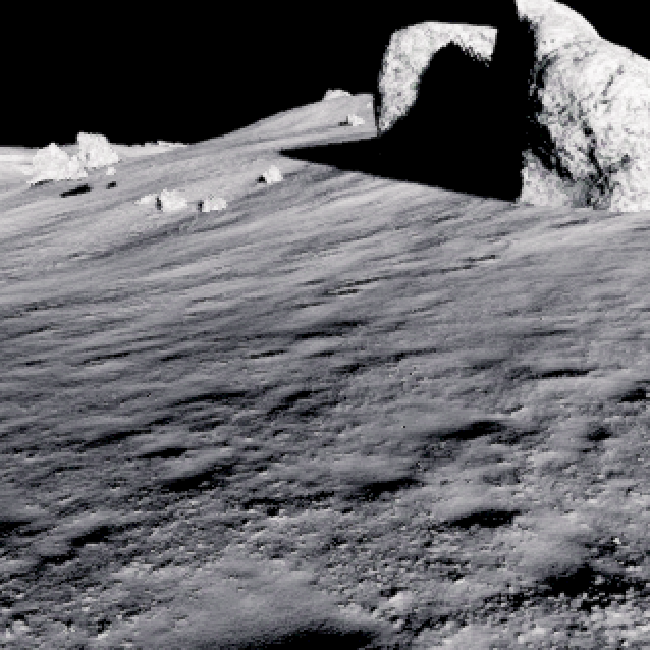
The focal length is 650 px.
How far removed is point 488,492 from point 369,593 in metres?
2.02

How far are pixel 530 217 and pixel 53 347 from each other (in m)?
14.9

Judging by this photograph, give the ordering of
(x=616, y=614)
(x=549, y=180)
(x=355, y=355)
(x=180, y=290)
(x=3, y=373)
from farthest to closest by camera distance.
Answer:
(x=549, y=180) > (x=180, y=290) > (x=3, y=373) > (x=355, y=355) > (x=616, y=614)

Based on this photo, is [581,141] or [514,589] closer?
[514,589]

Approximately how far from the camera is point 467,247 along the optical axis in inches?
748

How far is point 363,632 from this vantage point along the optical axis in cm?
505

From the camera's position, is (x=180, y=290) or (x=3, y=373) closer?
(x=3, y=373)

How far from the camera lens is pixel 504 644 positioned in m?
4.90

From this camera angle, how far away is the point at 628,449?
768 cm

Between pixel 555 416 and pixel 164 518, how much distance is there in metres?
4.96

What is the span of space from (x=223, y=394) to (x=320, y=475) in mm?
3400

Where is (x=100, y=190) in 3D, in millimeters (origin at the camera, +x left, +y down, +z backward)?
(21040, -12568, -58401)

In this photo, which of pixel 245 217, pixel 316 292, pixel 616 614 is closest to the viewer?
pixel 616 614

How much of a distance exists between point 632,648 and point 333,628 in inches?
81.3

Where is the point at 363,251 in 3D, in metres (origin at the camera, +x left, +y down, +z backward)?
(-1.12, -2.35, -20.82)

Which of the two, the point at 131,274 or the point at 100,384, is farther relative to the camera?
the point at 131,274

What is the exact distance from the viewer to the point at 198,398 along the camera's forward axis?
10.4 meters

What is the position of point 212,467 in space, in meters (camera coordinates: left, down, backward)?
(1.41, 1.74, -7.97)

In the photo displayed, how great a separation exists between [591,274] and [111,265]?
20169 mm

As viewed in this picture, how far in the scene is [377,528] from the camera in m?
6.40

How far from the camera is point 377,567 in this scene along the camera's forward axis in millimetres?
5810

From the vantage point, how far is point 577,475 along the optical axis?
23.6 feet

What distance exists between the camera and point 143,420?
9.75m
